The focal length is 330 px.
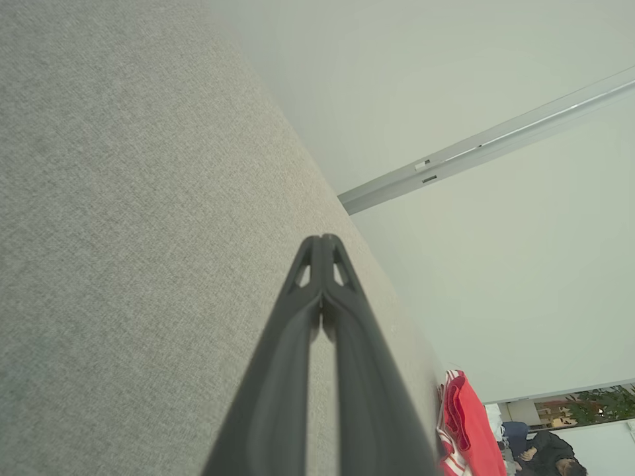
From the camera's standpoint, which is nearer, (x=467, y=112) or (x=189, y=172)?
(x=189, y=172)

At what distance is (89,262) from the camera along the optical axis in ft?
0.523

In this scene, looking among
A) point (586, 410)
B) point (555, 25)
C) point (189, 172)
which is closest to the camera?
point (189, 172)

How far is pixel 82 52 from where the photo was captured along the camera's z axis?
0.622ft

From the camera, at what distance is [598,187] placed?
0.742 m

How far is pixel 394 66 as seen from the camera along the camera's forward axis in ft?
2.103

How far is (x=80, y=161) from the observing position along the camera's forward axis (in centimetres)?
16.9

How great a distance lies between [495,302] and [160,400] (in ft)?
3.409

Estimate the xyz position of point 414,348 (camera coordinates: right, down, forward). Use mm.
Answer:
(169, 191, 566)

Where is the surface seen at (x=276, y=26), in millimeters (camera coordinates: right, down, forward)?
(-81, -427, 623)

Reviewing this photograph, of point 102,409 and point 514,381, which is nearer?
point 102,409

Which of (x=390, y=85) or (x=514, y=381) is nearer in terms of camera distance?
(x=390, y=85)

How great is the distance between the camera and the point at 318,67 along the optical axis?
0.662m

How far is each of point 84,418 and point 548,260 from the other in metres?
1.045

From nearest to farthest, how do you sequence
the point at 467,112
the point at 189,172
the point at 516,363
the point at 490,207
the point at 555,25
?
the point at 189,172 → the point at 555,25 → the point at 467,112 → the point at 490,207 → the point at 516,363

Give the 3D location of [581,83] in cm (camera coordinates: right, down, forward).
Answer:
(51.3, -30.0, 60.5)

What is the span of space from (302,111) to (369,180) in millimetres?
241

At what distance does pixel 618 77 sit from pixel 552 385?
1035 millimetres

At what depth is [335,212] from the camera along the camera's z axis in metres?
0.456

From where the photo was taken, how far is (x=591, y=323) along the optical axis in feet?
3.194

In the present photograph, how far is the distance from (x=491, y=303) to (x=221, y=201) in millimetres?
988

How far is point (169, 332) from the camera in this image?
0.185m

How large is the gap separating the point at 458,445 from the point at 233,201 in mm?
499
